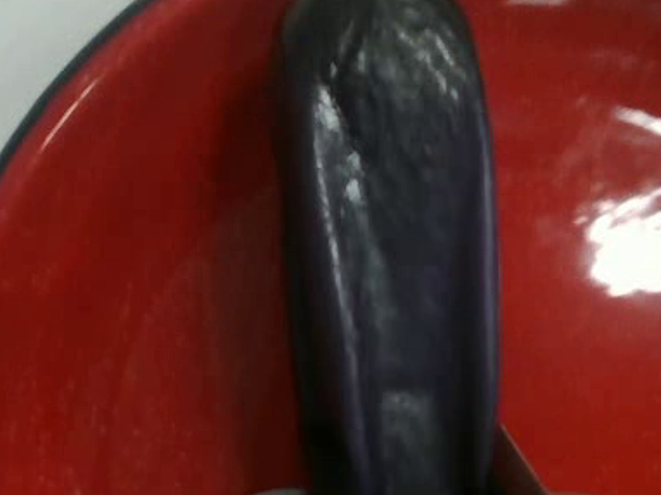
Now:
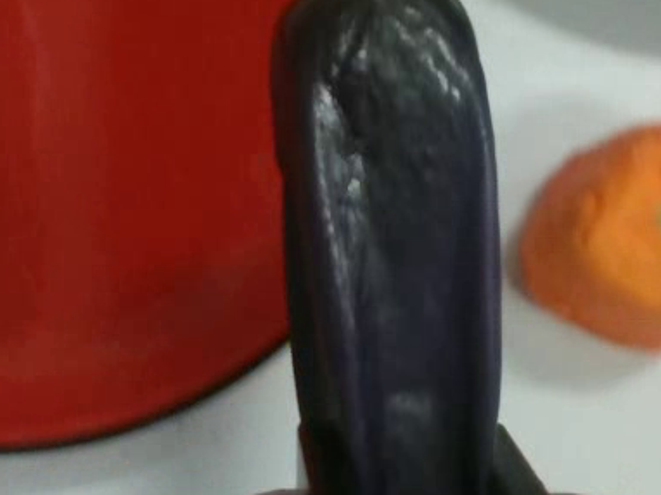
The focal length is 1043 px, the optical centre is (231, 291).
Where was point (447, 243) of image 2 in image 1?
moved
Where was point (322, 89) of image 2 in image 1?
moved
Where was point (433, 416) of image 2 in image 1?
moved
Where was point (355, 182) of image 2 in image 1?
moved
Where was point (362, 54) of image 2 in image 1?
moved
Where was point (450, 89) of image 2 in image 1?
moved
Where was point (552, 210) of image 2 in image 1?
out of view
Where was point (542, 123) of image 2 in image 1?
out of view
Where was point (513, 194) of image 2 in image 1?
out of view
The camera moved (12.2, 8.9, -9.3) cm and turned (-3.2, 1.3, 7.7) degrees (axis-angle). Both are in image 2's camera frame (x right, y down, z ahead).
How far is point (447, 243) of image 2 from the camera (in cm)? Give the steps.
In image 1: it moved, so can't triangulate
Depth by eye ≈ 15.4 cm
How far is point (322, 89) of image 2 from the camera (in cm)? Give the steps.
In image 1: it moved, so can't triangulate
Depth by eye ≈ 14.9 cm
